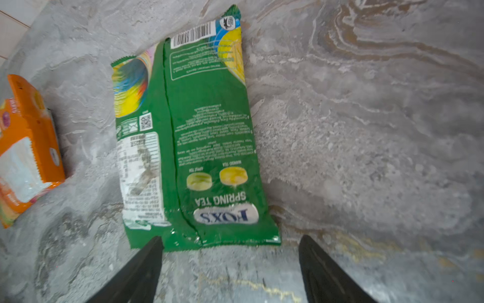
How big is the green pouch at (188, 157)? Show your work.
True size ≈ 15.2 cm
Opposite edges: (167, 38), (205, 246)
Apparent size = sqrt((205 - 167)^2 + (246 - 38)^2) = 211 px
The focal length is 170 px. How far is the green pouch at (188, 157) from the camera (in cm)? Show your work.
Depth = focal length * true size / apparent size = 170 * 15.2 / 211 = 12.2 cm
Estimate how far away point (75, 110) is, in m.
0.21
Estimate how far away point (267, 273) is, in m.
0.12
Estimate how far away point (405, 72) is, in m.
0.10
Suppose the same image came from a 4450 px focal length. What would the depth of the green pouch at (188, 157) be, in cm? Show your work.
Depth = focal length * true size / apparent size = 4450 * 15.2 / 211 = 320.6 cm
